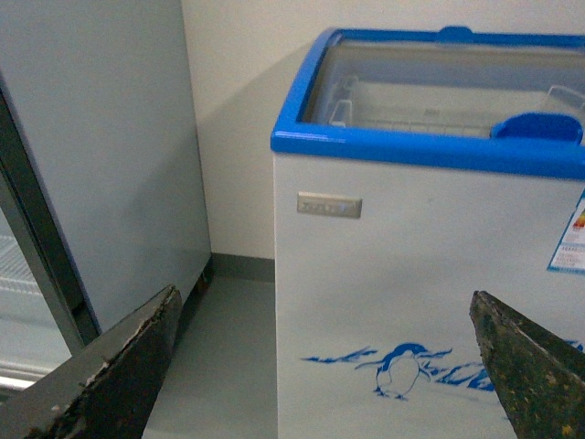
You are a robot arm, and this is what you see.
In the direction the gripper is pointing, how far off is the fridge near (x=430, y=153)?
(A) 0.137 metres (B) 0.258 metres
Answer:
(B)
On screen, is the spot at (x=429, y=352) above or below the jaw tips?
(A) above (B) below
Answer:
(B)
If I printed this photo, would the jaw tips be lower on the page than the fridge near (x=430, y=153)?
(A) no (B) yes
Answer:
(B)
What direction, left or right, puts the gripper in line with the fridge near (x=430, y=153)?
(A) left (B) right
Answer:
(B)
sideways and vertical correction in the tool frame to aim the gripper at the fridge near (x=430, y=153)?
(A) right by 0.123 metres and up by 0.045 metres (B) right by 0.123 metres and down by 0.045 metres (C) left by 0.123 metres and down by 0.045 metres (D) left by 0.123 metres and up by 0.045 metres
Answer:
(B)
